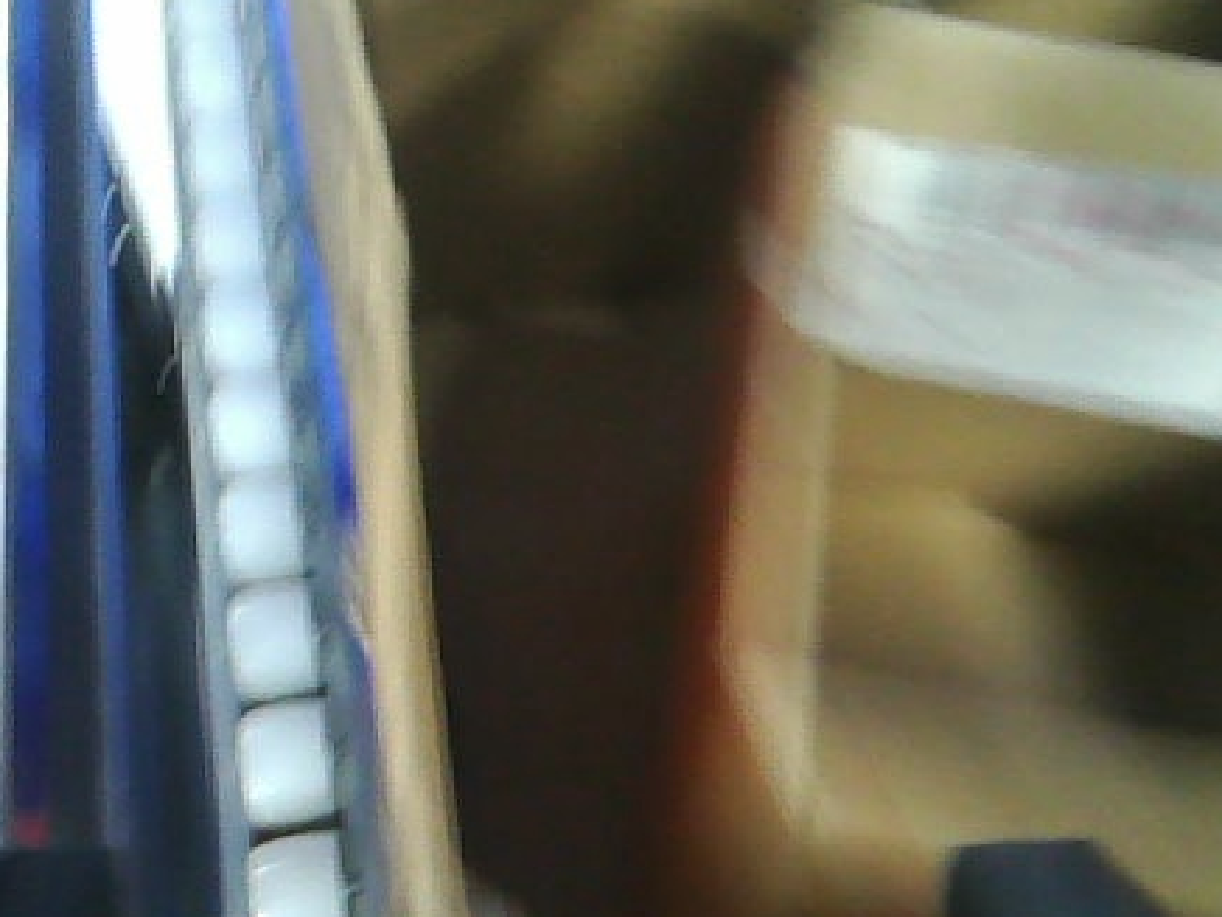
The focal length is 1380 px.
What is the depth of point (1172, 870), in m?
0.195
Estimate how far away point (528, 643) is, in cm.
37.4
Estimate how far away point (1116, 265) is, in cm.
22.6
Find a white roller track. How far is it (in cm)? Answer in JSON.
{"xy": [264, 680], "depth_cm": 35.2}
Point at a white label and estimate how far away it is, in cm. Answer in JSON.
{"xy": [1060, 262], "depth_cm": 22.6}
